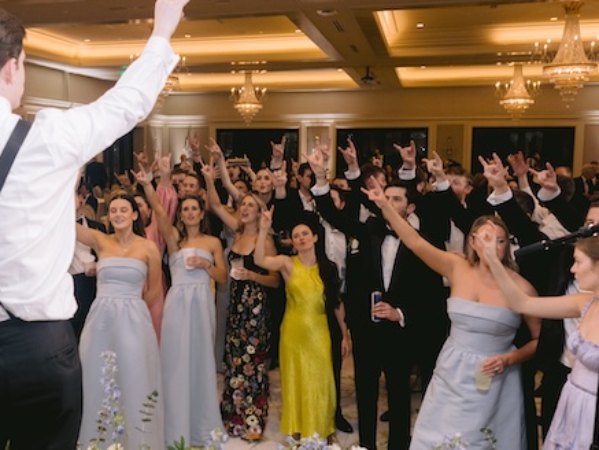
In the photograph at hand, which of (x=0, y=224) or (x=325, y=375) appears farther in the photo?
(x=325, y=375)

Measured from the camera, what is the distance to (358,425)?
429cm

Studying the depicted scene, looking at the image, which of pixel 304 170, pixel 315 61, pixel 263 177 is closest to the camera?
pixel 263 177

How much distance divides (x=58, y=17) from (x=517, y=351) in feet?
23.1

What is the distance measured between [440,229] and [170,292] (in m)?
1.72

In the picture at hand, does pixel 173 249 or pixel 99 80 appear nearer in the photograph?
pixel 173 249

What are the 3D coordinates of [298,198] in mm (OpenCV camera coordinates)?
(-14, -218, 5713)

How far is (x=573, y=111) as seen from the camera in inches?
606

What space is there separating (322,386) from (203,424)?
2.63 ft

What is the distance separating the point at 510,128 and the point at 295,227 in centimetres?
1271

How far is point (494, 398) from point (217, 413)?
185 centimetres

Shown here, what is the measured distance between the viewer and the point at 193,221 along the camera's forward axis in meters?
4.44

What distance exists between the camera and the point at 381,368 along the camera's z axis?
392 cm

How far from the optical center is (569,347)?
2716 millimetres

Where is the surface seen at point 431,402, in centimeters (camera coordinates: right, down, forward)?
(60, 81, 327)

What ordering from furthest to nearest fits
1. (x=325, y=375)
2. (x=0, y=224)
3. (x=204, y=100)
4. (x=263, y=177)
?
(x=204, y=100)
(x=263, y=177)
(x=325, y=375)
(x=0, y=224)

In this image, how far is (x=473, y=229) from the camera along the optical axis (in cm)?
321

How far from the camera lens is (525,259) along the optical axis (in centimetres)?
379

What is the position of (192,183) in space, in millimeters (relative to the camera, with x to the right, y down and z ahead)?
(-845, -331, 5481)

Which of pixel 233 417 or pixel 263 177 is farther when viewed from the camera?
pixel 263 177

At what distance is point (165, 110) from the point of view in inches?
682

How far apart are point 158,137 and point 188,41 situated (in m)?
5.37

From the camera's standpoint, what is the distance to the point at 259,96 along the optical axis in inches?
628
